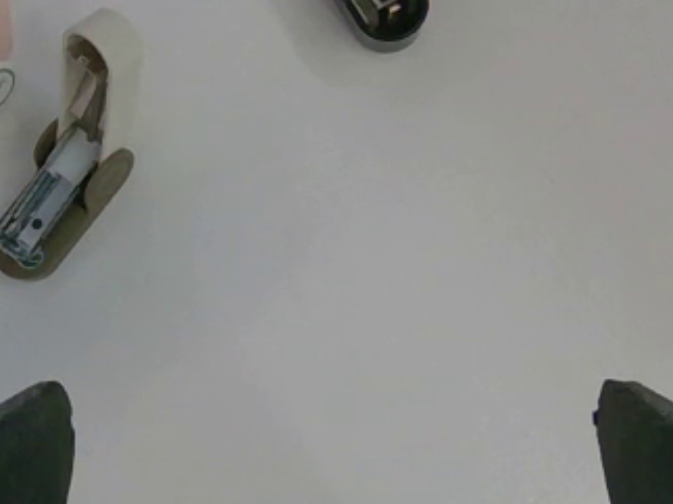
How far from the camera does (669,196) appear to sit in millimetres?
341

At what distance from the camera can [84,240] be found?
0.350 m

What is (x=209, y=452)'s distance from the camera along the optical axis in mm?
336

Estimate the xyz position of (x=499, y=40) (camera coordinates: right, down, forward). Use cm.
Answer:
(6.3, -8.2, 35.3)

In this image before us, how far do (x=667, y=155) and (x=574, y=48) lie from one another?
0.179ft

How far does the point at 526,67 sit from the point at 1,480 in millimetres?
282

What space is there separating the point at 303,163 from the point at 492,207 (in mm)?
75

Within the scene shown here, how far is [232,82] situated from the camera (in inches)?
14.03

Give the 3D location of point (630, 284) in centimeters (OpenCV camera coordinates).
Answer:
(11.1, 1.2, 33.7)

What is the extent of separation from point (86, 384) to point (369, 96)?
15.5cm

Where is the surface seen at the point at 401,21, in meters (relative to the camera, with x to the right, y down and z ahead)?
(0.024, -0.084, 0.332)

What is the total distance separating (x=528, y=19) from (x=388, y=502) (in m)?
0.193

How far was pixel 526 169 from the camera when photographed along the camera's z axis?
0.345 metres

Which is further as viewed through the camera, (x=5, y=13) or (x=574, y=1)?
(x=574, y=1)

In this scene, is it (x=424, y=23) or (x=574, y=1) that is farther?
(x=574, y=1)

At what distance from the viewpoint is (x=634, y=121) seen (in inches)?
13.62

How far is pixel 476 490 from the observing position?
329 mm

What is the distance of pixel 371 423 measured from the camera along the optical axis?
1.097 feet

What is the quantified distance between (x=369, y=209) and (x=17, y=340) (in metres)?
0.145

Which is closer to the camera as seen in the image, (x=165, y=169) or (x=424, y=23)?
(x=424, y=23)

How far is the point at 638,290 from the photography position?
33.6 centimetres
